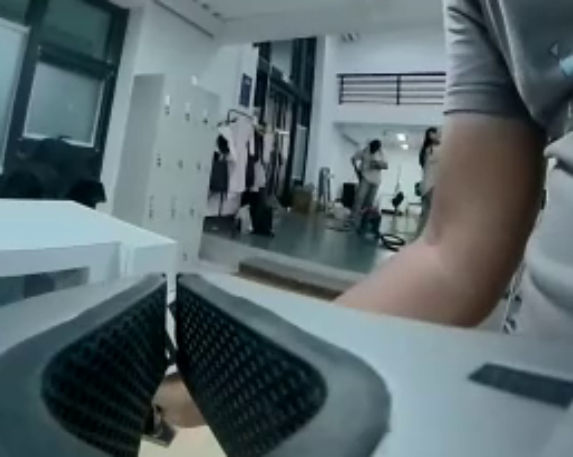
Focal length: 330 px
Q: camera to the spot at pixel column 125, row 21 distance pls
A: 2.68 m
Q: Please compute the straight-line distance between the spot at pixel column 344, row 275 and the spot at pixel column 125, row 21.
A: 3.53 m
Q: Is the spot at pixel column 344, row 275 further back in the scene than the spot at pixel column 7, row 148? Return a boolean.
A: true
